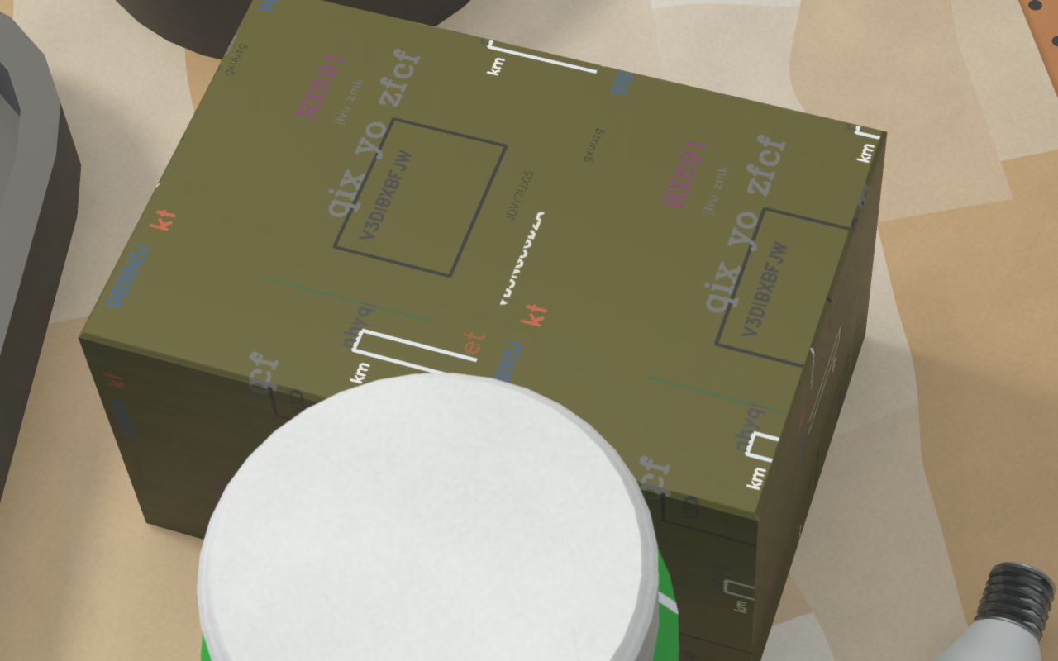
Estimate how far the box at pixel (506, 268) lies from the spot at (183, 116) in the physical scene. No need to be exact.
13 cm

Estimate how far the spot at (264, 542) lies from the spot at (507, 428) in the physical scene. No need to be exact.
3 cm

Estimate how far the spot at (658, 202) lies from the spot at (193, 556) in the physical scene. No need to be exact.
11 cm

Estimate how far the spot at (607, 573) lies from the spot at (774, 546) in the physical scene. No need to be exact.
12 cm

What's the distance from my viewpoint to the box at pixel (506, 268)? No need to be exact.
42 cm

